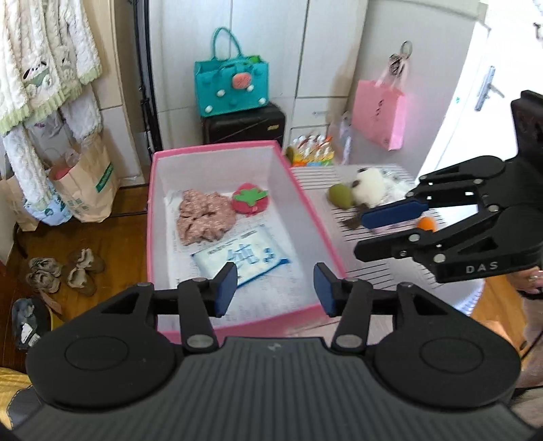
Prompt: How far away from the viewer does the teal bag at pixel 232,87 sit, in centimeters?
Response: 90.0 cm.

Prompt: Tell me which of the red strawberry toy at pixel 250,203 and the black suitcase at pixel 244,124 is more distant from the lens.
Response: The black suitcase.

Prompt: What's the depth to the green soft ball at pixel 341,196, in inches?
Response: 18.6 in.

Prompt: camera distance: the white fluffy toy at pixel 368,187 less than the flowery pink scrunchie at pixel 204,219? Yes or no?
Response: No.

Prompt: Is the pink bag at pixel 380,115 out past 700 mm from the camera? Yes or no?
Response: Yes.

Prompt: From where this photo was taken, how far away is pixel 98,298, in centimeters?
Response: 89.6 cm.

